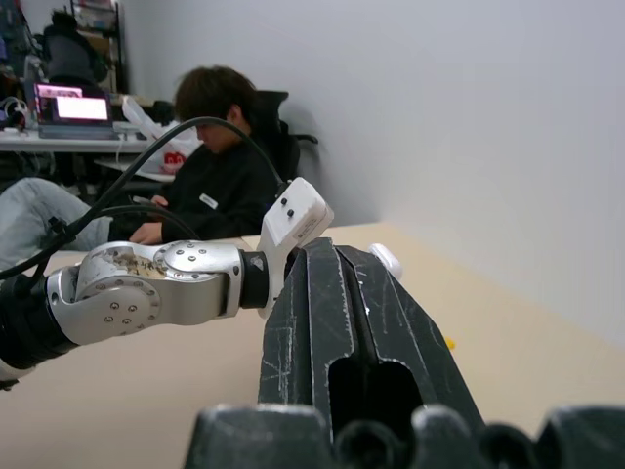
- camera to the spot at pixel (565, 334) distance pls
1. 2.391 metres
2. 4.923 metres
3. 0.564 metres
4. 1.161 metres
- 3
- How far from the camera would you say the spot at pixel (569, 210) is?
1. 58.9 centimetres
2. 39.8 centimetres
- 1
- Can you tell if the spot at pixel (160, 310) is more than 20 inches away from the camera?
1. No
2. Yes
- 1
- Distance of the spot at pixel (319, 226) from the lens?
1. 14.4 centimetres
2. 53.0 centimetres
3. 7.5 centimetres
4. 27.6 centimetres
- 4
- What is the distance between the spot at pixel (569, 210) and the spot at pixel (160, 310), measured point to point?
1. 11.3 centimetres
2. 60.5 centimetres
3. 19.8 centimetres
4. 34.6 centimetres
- 2
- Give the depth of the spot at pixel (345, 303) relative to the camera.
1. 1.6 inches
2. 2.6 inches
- 2
